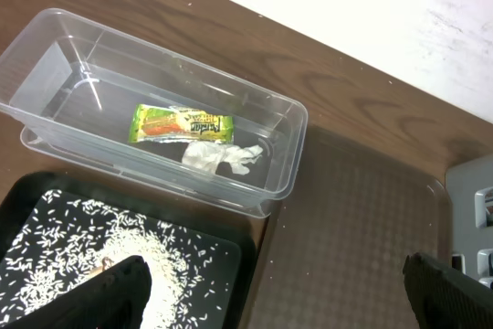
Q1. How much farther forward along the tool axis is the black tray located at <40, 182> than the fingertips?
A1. 0.23 m

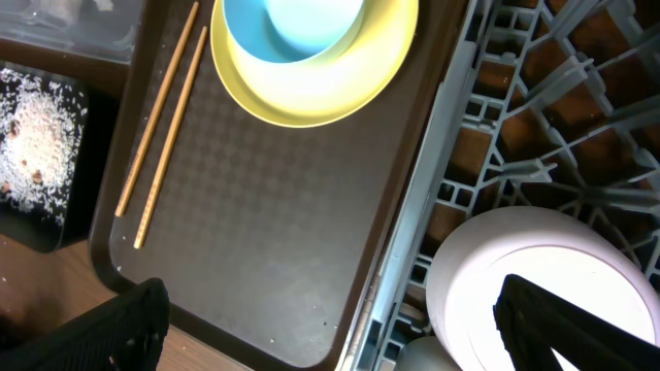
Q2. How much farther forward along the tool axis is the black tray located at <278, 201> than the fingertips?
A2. 0.20 m

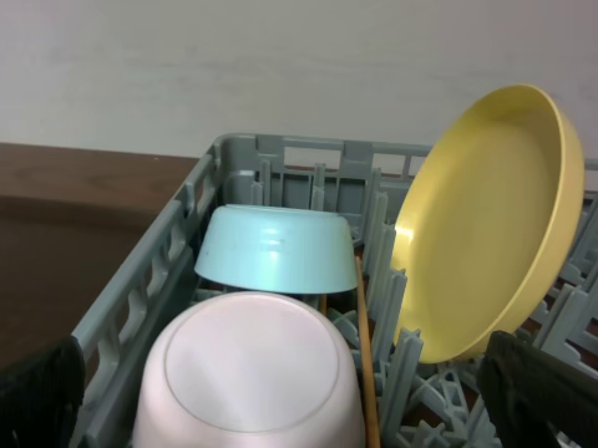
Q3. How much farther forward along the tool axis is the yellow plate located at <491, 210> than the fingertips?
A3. 0.17 m

